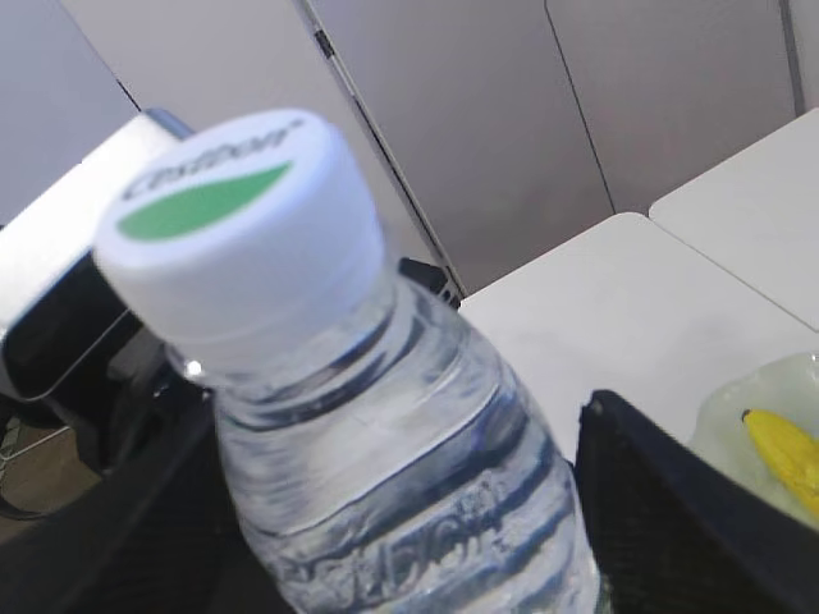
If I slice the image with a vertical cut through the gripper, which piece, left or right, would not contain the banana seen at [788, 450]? left
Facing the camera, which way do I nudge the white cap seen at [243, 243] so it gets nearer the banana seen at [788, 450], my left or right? left
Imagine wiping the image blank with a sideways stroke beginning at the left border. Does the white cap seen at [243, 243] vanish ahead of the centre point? yes
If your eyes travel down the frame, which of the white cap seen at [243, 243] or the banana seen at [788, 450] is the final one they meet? the banana
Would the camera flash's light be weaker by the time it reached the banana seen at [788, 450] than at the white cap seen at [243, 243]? yes
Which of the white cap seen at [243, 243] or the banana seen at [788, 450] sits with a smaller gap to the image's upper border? the white cap
